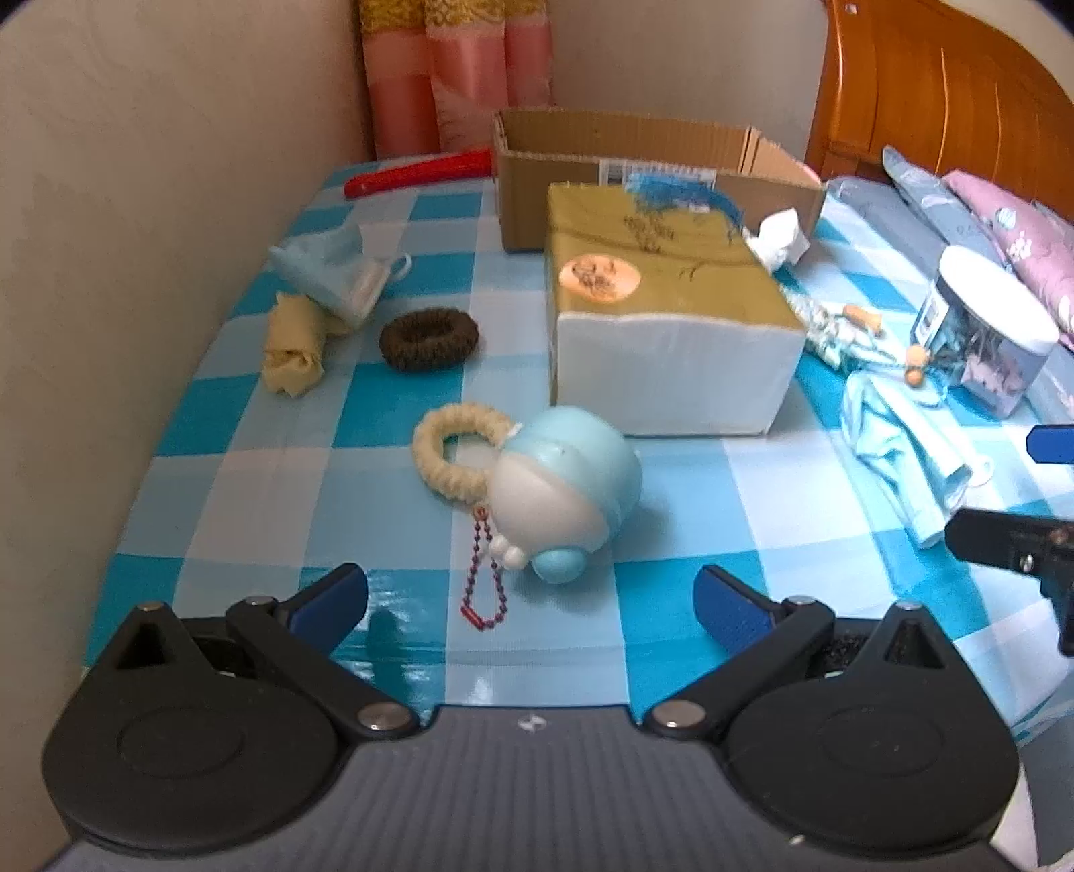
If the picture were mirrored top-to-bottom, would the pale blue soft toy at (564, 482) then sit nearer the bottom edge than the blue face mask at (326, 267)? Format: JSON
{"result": "no"}
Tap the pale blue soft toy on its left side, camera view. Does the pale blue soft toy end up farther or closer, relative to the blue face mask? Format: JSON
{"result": "farther"}
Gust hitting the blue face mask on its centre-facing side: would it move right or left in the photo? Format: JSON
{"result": "left"}
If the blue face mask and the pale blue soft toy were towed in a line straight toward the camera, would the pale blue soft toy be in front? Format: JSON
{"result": "yes"}
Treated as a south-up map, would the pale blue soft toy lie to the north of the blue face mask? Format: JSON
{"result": "yes"}
